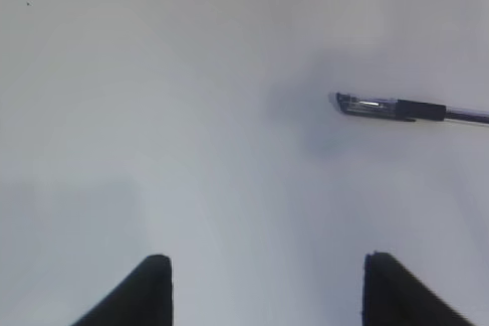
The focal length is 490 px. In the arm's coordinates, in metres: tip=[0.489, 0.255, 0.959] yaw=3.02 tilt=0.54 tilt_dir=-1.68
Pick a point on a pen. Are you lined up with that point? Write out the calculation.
Pen: at (390, 109)
Going straight down, the gripper lands at: (265, 262)
Offset right in the image ~ 0.077 m
Offset up in the image ~ 0.096 m
Image right, in the arm's axes = (cos(yaw), sin(yaw)) = (cos(3.02), sin(3.02)) = (-0.993, 0.121)
Image up, in the arm's axes = (-sin(yaw), cos(yaw)) = (-0.121, -0.993)
Move = offset right * image right + offset up * image up = 0.077 * (-0.993, 0.121) + 0.096 * (-0.121, -0.993) = (-0.088, -0.086) m
Target = tip + move = (0.489, 0.255) + (-0.088, -0.086) = (0.401, 0.169) m
Distance to move = sqrt((-0.088)**2 + (-0.086)**2) = 0.123 m
Lined up (within 0.02 m)? 0.123 >= 0.02, so no
